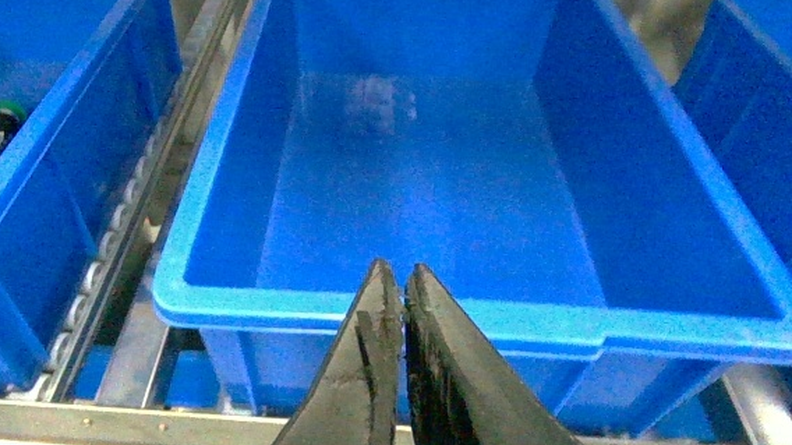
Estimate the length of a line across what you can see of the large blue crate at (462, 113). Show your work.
Physical span ≈ 35.5 cm
Edge pixels: (192, 172), (742, 204)
Apparent span = √((742 - 192)² + (204 - 172)²) = 551 px
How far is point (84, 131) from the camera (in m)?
0.47
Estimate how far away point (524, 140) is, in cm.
65.9
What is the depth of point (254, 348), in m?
0.34
